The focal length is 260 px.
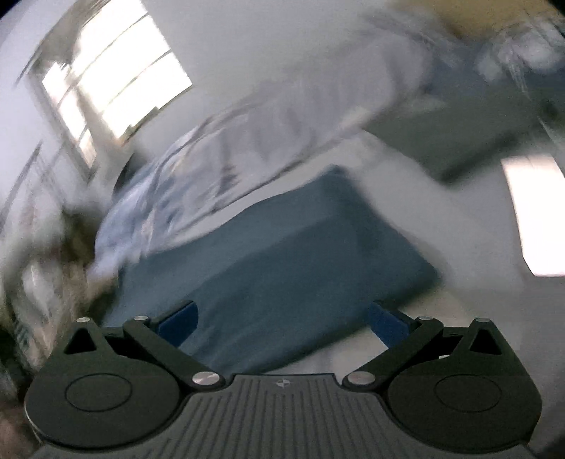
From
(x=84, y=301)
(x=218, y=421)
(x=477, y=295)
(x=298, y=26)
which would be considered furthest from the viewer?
(x=298, y=26)

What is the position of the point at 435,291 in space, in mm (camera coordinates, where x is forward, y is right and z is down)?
(180, 119, 41)

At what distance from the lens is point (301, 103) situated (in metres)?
0.821

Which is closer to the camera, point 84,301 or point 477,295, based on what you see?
point 477,295

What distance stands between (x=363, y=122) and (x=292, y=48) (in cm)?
85.1

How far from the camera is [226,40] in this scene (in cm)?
110.3

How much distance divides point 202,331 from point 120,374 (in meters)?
0.226

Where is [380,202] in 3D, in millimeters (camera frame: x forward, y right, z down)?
(317, 123, -46)

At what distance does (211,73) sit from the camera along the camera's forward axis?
3.898 feet

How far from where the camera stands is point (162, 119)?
4.228 feet

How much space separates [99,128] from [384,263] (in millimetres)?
1625

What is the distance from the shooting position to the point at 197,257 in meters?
0.473

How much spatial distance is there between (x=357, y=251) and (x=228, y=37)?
1434mm

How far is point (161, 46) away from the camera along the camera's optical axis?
1089 millimetres

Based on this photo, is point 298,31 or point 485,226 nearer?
point 485,226

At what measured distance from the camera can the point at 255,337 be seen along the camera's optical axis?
0.734 feet

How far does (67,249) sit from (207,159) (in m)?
1.163

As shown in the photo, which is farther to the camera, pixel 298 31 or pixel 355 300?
pixel 298 31

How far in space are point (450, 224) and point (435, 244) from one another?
30 millimetres

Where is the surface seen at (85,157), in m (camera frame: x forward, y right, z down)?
(1.385, -1.355, -0.557)

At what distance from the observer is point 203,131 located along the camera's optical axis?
3.724 ft

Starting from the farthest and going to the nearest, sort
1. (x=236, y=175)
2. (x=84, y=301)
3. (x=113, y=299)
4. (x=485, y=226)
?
(x=236, y=175) > (x=113, y=299) > (x=84, y=301) > (x=485, y=226)

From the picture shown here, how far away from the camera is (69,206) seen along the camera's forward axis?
1332 mm
